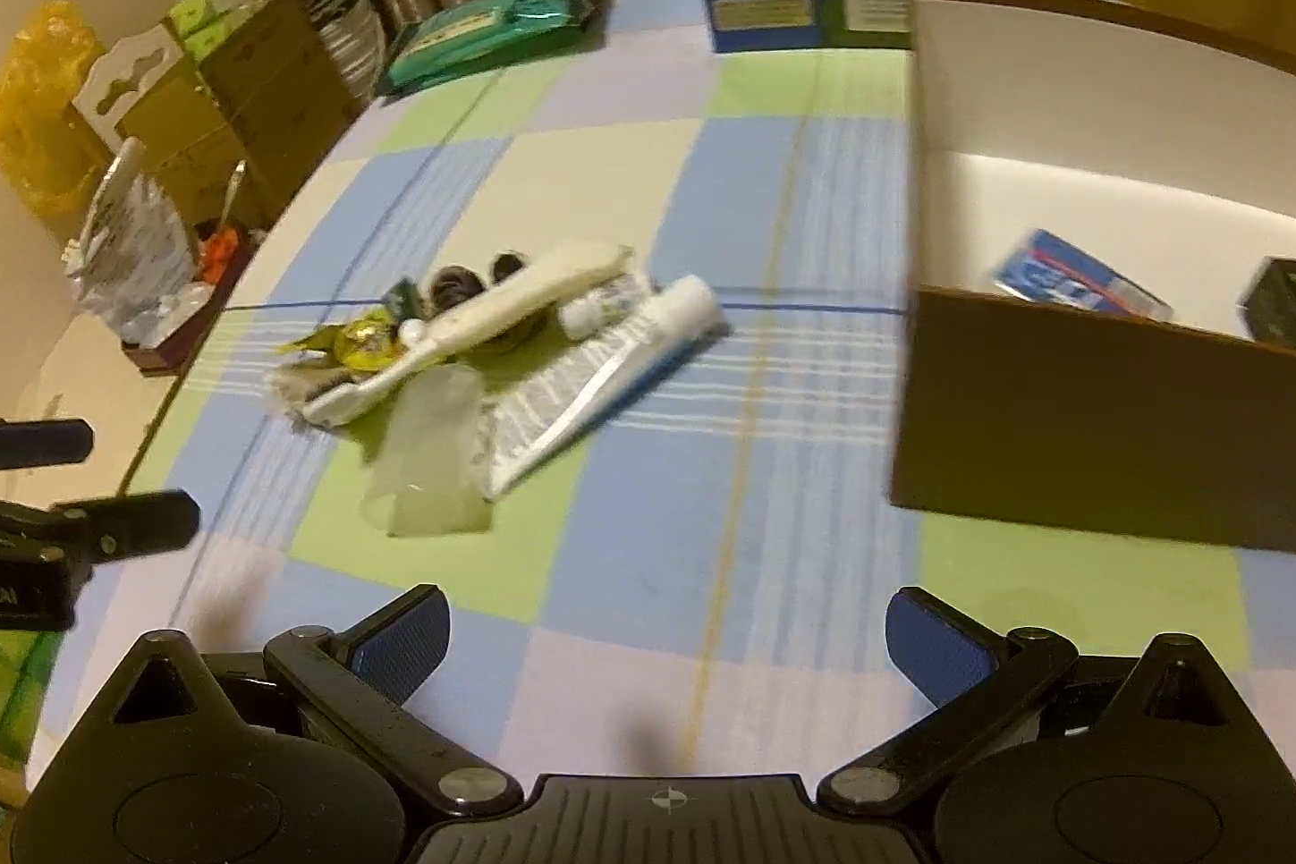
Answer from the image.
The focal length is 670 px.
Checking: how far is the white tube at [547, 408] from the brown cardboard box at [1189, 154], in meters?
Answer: It comes to 0.402m.
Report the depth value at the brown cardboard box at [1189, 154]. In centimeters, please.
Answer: That's 28.3cm.
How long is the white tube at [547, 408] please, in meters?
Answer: Estimated 0.125m.
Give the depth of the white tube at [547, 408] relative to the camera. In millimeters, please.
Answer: Estimated at 302mm.
